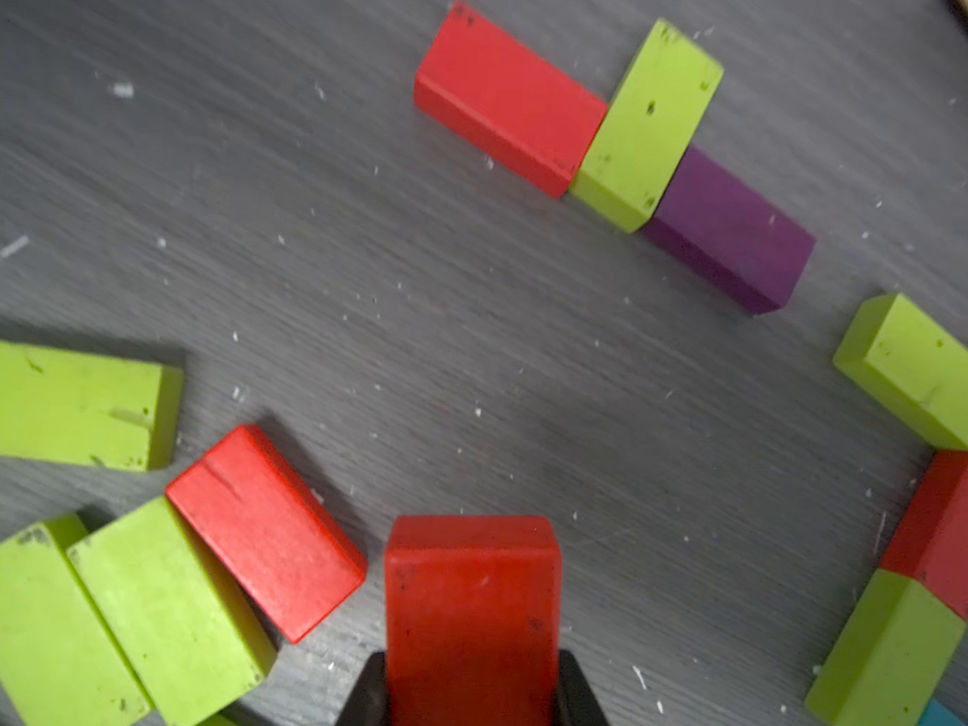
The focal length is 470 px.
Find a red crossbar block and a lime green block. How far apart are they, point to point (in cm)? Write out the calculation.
Red crossbar block: at (474, 571), depth: about 7.7 cm
Lime green block: at (18, 402), depth: about 13.2 cm
Gap across the image: about 13.0 cm
Depth gap = 13.2 - 7.7 = 5.5 cm
Straight-line distance = sqrt(gap across the image^2 + depth gap^2) = sqrt(13.0^2 + 5.5^2) = 14.1 cm
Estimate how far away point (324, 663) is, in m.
0.15
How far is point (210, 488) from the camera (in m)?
0.14
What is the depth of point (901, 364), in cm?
17.2
